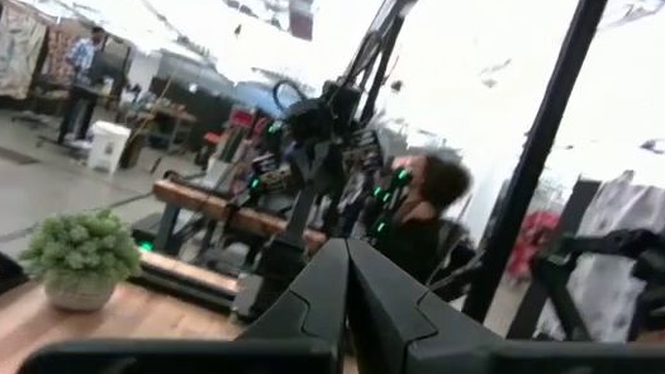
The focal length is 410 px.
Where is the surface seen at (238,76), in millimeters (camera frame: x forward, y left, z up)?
(5622, 1304, 1528)

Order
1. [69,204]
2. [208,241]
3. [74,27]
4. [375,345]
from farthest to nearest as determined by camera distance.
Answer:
[74,27] → [69,204] → [208,241] → [375,345]

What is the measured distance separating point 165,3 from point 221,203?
4.899m

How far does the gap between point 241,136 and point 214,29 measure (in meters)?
4.008

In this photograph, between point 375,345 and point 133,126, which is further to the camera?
point 133,126

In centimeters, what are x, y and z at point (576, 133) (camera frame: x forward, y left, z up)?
(376.0, -218.3, 47.7)

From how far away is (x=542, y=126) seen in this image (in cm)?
76.2

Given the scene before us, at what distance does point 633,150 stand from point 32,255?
14.593 ft

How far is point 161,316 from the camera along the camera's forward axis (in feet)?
2.146

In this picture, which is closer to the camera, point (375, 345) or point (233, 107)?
point (375, 345)

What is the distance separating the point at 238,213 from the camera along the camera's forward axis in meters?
1.793

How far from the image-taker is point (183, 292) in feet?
2.426

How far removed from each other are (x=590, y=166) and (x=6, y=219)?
4.902 meters

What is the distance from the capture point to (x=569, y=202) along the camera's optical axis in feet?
12.117

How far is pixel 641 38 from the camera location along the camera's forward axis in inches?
124.77

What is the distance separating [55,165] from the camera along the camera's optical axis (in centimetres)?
482.9

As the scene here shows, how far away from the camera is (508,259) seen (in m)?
0.760
